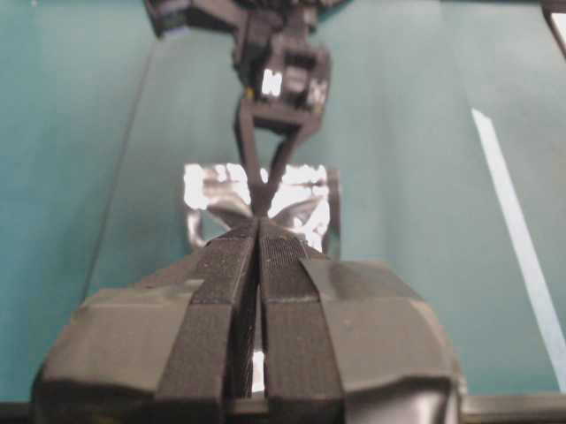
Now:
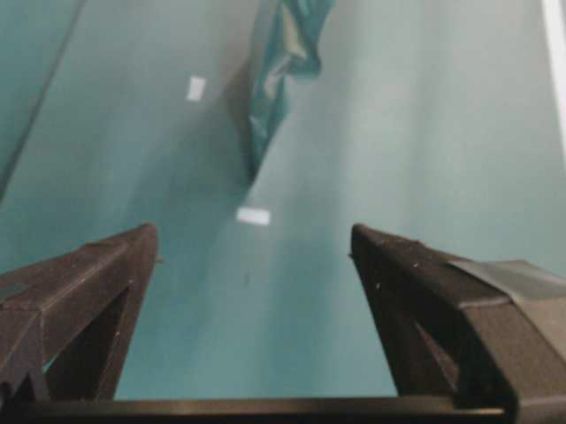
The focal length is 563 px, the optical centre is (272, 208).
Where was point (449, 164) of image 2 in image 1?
[401, 277]
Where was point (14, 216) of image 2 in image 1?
hidden
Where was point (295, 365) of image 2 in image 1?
out of view
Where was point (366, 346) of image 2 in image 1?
out of view
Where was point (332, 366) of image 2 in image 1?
out of view
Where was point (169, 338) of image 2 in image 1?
out of view
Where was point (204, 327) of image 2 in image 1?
out of view
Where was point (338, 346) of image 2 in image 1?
out of view
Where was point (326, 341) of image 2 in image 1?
out of view
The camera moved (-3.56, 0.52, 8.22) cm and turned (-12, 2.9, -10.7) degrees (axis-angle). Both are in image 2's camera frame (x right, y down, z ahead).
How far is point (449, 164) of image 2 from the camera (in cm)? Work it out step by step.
Match in image 1: (401, 277)
Lens distortion: small
Corrected for the turn = (401, 277) rotated by (12, -2.9, 10.7) degrees = (367, 179)
Shift in x = 367 - 449 = -82 px
Pixels from centre = 367 - 272 = 95 px
Depth = (focal length * move right - pixels from centre * move ahead) / shift = (563 * (-3.56) - 95 * 8.22) / (-82) = (-2004.28 - 780.9) / (-82) = -2785.18 / (-82) = 34.0 cm
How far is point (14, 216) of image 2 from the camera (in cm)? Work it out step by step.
Match in image 1: hidden, so can't triangulate
Depth ≈ 27.6 cm
